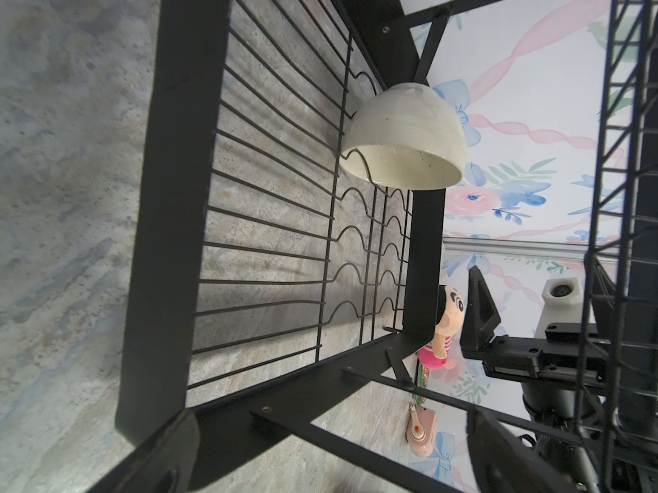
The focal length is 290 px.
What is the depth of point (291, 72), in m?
0.213
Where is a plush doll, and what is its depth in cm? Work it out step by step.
Location: (434, 358)
Endpoints: (435, 368), (450, 286)
Apparent size = √((450 − 435)² + (368 − 286)²) = 83 px
Real size ≈ 17.7 cm
Distance = focal length × real size ÷ apparent size = 290 × 17.7 ÷ 83 = 61.8 cm
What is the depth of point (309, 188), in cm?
24.5
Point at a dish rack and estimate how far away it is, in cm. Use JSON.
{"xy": [298, 107], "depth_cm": 22.4}
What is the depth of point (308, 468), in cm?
30.1
